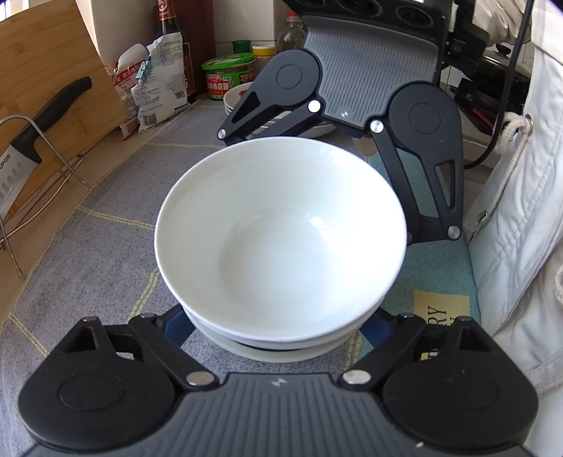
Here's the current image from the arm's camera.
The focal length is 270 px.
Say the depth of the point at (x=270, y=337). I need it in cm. 7.5 cm
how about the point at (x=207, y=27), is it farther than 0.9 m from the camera No
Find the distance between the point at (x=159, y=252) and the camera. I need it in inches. 3.7 in
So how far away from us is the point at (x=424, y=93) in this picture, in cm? 11.3 cm
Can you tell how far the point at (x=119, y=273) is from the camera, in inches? 7.5 in
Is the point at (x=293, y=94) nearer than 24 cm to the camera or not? Yes
